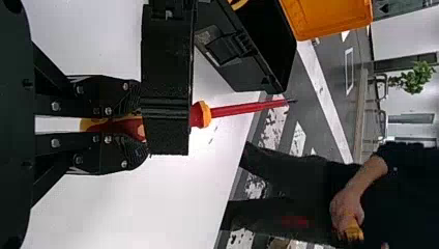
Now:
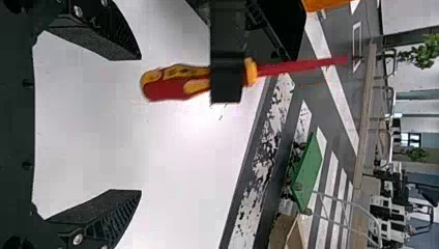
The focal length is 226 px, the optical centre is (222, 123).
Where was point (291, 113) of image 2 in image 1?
[285, 134]
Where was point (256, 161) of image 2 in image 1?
[249, 182]
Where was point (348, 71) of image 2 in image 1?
[341, 93]
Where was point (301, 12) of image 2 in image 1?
[291, 40]
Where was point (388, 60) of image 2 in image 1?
[380, 85]
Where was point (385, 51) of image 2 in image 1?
[376, 76]
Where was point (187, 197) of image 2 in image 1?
[173, 223]
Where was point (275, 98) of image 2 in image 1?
[270, 119]
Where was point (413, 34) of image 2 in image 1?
[403, 61]
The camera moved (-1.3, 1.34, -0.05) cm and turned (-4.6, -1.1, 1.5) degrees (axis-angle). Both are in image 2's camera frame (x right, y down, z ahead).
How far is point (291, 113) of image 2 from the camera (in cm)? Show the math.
Match in image 1: (285, 134)
Lens distortion: small
Corrected for the turn = (285, 134) rotated by (4.6, 1.1, -1.5) degrees = (290, 114)
Shift in x = 290 - 291 = -1 px, too small to triangulate
Estimated depth ~ 267.8 cm
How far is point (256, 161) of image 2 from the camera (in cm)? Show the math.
Match in image 1: (249, 182)
Lens distortion: small
Corrected for the turn = (249, 182) rotated by (4.6, 1.1, -1.5) degrees = (254, 162)
Shift in x = 254 - 256 = -2 px, too small to triangulate
Estimated depth ~ 210.3 cm
